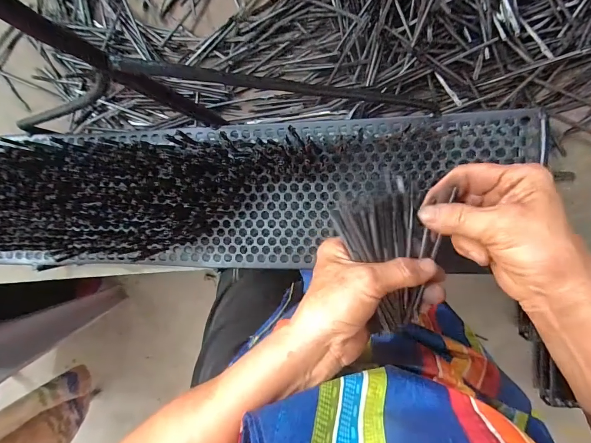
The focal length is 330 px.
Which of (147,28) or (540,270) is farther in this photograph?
(147,28)

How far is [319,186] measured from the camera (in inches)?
12.66

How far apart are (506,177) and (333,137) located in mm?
146

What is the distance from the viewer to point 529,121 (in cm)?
29.0

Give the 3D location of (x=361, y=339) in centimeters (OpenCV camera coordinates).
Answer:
(5.0, 8.9, 25.3)

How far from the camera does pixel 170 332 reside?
4.107ft

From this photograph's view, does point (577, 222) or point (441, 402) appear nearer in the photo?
point (441, 402)

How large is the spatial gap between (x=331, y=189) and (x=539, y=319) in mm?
189

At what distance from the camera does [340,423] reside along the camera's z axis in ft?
0.749

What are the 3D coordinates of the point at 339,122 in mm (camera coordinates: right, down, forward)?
(41, -93, 314)

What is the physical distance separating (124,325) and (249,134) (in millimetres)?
1096

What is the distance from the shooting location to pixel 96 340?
43.31 inches

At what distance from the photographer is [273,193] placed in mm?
327

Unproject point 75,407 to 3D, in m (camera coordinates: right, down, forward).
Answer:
(-0.541, 0.456, 0.809)

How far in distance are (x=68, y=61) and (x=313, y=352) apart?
1.494ft

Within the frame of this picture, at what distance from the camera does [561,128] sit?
36.2 cm

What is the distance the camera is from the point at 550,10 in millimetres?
337

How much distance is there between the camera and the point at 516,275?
22.1 cm

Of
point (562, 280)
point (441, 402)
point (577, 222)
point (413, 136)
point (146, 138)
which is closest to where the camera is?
point (562, 280)

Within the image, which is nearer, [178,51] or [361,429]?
[361,429]

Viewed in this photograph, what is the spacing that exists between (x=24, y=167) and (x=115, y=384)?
1.113m

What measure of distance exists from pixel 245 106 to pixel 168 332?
1.093 meters

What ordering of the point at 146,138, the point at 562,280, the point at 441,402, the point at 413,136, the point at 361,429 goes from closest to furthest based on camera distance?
the point at 562,280, the point at 361,429, the point at 441,402, the point at 413,136, the point at 146,138
